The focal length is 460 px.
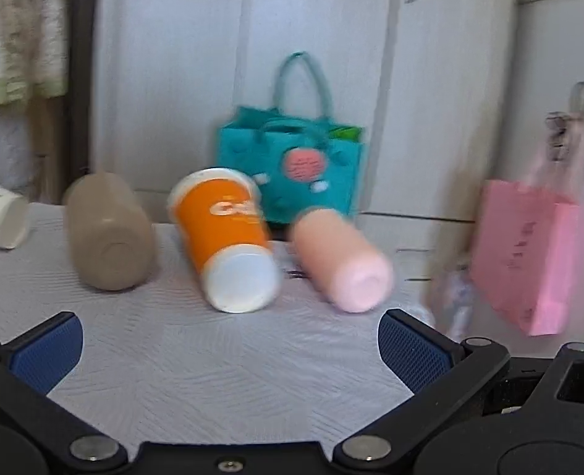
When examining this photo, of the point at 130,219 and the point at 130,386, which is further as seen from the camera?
the point at 130,219

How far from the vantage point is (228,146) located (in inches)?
35.54

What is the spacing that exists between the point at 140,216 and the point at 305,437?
0.692 feet

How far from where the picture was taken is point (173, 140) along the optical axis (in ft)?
3.510

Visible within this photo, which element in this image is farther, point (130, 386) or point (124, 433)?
point (130, 386)

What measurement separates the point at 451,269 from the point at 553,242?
0.490 m

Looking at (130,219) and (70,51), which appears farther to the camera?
(70,51)

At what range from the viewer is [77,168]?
1.320 meters

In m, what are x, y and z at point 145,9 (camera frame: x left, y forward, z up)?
(0.329, 0.936, 0.530)

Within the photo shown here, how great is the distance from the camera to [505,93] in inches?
44.23

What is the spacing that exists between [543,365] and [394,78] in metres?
1.092

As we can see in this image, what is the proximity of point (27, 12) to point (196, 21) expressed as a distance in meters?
0.399

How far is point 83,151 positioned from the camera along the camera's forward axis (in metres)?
1.315

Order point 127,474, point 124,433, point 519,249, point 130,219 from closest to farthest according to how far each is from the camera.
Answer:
point 127,474 < point 124,433 < point 130,219 < point 519,249

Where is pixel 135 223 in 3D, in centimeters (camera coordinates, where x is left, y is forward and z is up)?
(12.2, 34.7, 1.0)

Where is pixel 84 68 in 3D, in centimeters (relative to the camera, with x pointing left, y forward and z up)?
(59.1, 116.8, 48.7)

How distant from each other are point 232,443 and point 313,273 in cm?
20.1

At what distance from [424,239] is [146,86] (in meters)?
0.845

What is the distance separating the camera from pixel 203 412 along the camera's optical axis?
0.866ft

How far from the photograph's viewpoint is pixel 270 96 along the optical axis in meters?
1.056

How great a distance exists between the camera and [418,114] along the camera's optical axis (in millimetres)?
1118

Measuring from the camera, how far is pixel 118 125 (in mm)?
1039

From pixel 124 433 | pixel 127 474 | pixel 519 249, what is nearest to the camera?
pixel 127 474
